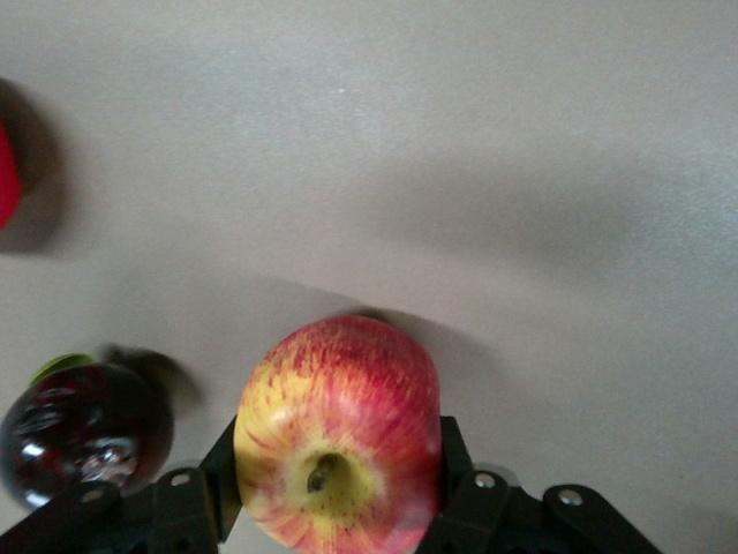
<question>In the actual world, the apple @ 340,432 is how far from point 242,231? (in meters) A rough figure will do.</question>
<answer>Approximately 0.09 meters.</answer>
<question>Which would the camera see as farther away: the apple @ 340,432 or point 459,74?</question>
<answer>Point 459,74.</answer>
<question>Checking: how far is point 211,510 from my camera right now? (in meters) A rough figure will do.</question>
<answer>Roughly 0.10 meters from the viewpoint.</answer>
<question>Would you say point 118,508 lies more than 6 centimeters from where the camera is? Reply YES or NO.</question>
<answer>YES.</answer>
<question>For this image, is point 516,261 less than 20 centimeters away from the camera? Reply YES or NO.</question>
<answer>YES.</answer>
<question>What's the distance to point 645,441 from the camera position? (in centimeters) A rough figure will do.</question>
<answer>I'd say 17 centimeters.</answer>
